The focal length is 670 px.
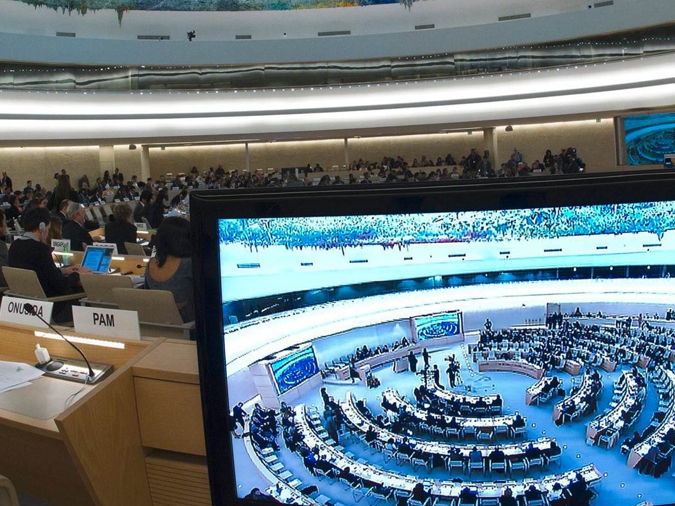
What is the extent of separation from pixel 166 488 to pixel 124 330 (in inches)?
30.3

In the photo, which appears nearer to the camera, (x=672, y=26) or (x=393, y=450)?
(x=393, y=450)

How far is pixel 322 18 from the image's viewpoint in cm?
2252

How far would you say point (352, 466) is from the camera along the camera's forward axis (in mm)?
1450

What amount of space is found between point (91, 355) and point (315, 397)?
1548 millimetres

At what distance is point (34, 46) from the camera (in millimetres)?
18042

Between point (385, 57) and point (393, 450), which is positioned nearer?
point (393, 450)

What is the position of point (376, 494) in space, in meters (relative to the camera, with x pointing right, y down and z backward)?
(0.09, 0.52, -1.44)

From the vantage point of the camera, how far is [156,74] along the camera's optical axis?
19.9 metres

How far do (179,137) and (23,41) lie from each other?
5.06m

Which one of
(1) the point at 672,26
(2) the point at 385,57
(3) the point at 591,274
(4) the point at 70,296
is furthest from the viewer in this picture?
(2) the point at 385,57

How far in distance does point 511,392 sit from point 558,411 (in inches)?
4.1

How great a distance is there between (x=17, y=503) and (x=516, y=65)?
19716mm

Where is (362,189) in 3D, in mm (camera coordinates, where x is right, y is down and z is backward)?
(54, -132, -1388)

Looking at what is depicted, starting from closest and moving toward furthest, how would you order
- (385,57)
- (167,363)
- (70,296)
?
(167,363)
(70,296)
(385,57)

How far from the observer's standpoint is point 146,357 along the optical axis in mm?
2017

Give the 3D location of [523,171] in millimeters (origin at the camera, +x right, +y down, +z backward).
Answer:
(3708, -1616, -13165)

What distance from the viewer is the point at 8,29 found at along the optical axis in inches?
777

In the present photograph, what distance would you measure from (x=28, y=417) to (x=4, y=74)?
18053 mm

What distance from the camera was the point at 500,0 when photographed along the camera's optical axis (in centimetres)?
2195

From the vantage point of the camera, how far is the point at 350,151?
2414 centimetres

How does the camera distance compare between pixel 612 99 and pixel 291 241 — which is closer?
pixel 291 241

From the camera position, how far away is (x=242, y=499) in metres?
1.51
